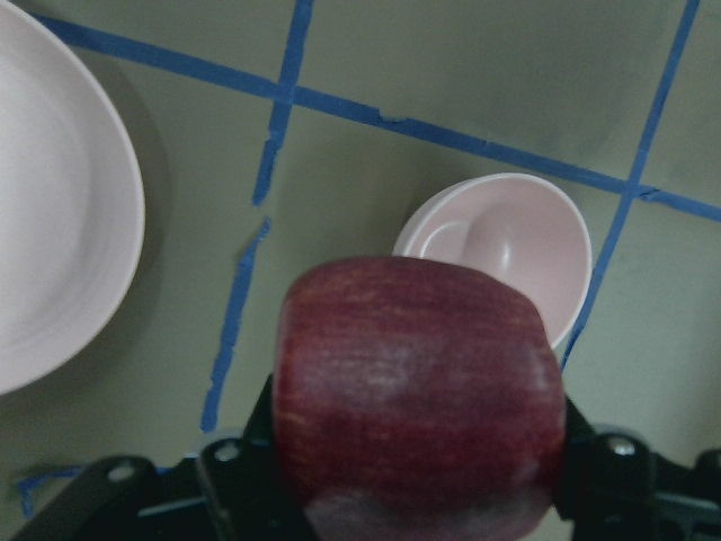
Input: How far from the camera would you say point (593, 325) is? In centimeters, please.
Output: 38.7cm
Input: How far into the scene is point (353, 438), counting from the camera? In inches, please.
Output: 4.2in
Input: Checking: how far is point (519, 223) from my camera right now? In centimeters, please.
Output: 32.9cm
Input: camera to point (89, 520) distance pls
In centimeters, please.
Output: 8.7cm
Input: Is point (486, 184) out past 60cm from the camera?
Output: nope
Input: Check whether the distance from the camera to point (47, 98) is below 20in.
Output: yep
